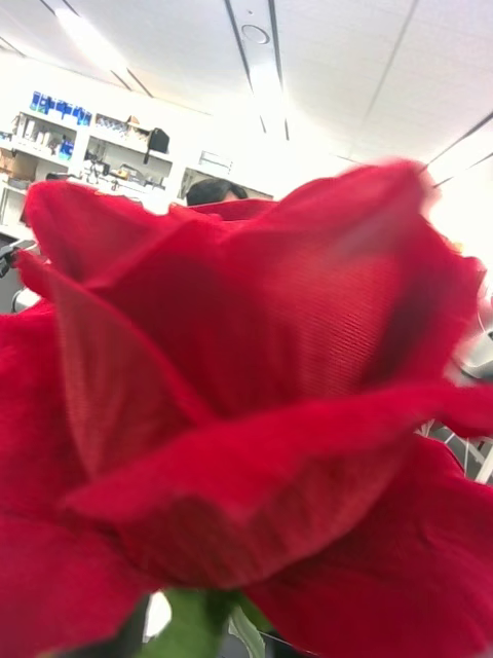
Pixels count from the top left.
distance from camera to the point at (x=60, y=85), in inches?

around 226.1 in

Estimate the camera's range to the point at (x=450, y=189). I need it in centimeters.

around 502.0 cm

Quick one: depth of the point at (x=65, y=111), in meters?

around 5.687 m

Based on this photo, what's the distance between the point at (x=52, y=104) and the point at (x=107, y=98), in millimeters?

around 768 mm

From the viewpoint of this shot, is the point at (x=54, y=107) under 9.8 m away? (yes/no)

yes

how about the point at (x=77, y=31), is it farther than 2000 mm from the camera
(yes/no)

yes

